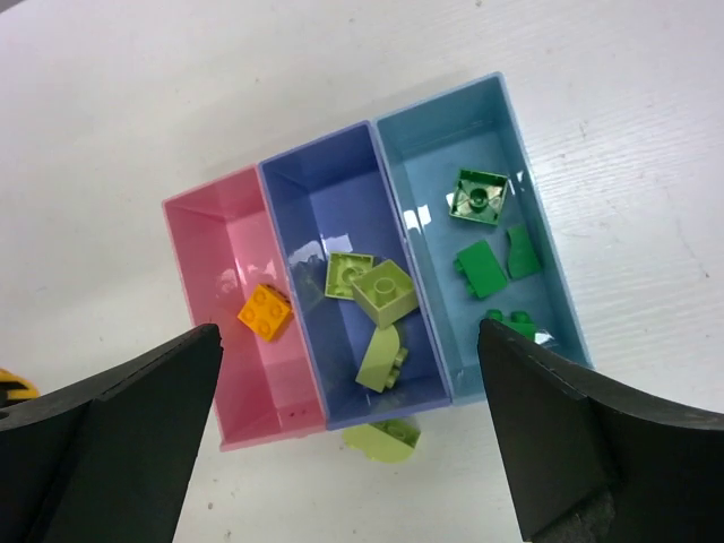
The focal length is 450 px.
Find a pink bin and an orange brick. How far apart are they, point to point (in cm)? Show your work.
Pink bin: at (220, 223), depth ≈ 35.0 cm
Orange brick: at (265, 311), depth ≈ 32.8 cm
Offset in the image plane ≈ 7.8 cm
Depth offset = 35.0 − 32.8 = 2.2 cm
Distance = √(offset in the image plane² + depth offset²) = √(7.8² + 2.2²) = 8.1 cm
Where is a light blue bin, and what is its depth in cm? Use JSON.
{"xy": [464, 127], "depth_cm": 30.0}
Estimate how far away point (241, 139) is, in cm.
35.9
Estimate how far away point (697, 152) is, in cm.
27.5
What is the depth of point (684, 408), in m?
0.08
